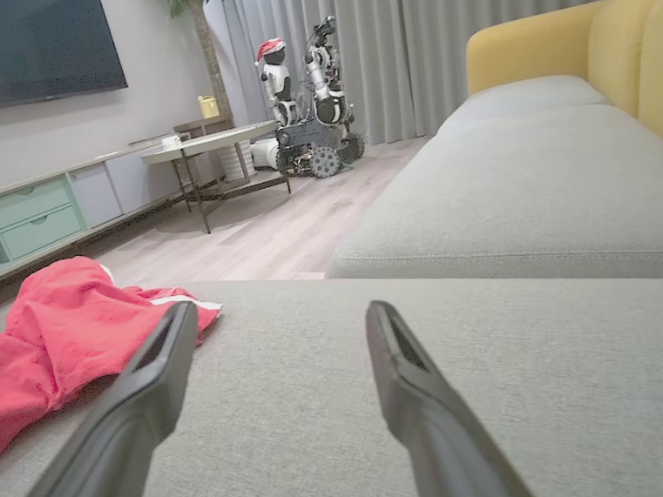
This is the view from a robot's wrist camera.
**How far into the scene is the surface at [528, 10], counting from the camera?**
I'd estimate 316.6 centimeters.

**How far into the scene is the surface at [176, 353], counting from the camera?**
I'd estimate 8.9 centimeters.

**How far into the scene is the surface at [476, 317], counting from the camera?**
I'd estimate 37.7 centimeters.

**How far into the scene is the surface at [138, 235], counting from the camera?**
I'd estimate 255.2 centimeters.

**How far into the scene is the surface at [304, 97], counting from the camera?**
I'd estimate 382.6 centimeters.

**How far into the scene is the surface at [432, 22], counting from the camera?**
I'd estimate 338.8 centimeters.

